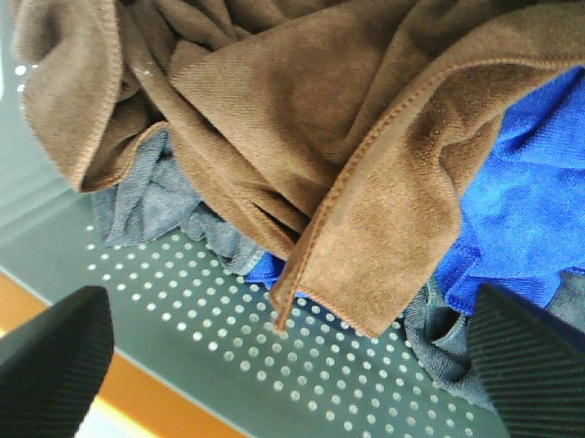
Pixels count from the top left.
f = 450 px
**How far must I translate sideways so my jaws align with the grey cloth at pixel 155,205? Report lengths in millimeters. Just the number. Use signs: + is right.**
-80

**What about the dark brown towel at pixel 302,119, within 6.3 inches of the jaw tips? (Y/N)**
Y

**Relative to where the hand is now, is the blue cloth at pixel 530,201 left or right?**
right

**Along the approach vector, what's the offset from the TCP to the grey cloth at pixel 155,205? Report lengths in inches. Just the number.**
6.1

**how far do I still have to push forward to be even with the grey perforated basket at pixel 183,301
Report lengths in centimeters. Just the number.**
12.1

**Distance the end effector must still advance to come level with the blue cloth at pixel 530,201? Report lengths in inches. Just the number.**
3.7

